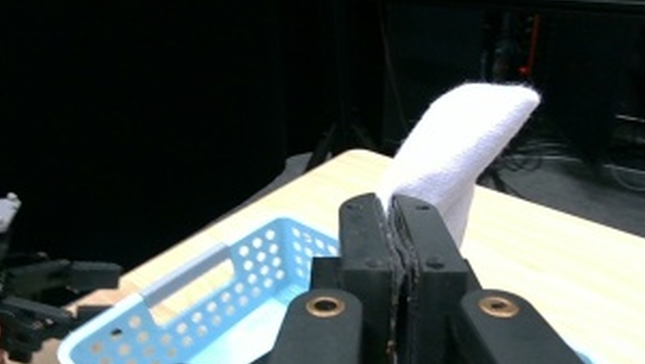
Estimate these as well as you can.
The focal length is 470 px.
In this image, the depth of the surface at column 73, row 110 is roughly 108.0 cm.
Out of the surface at column 521, row 221 and the surface at column 106, row 238, the one further from the camera is the surface at column 106, row 238.
The surface at column 592, row 206 has a depth from the camera of 158.3 cm.
The surface at column 84, row 31 is at a depth of 105.2 cm.
The surface at column 515, row 52 has a depth from the camera of 189.9 cm.
The distance between the lens and the surface at column 125, row 135 is 119.8 cm.
The direct distance between the surface at column 521, row 221 and the surface at column 73, row 110 works out to 98.8 cm.
